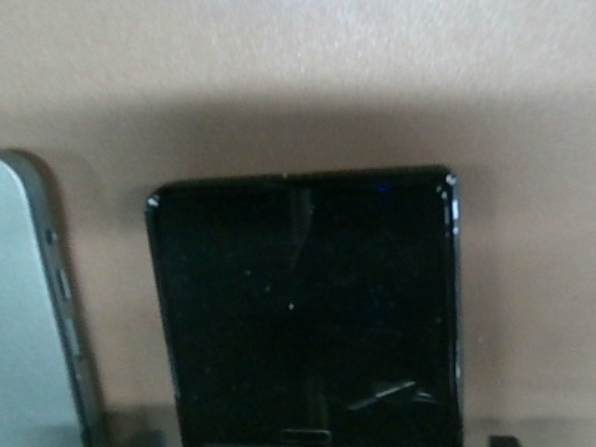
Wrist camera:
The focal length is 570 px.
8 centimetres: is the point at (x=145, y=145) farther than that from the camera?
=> Yes.
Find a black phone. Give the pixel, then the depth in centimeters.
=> (x=309, y=360), 14 centimetres
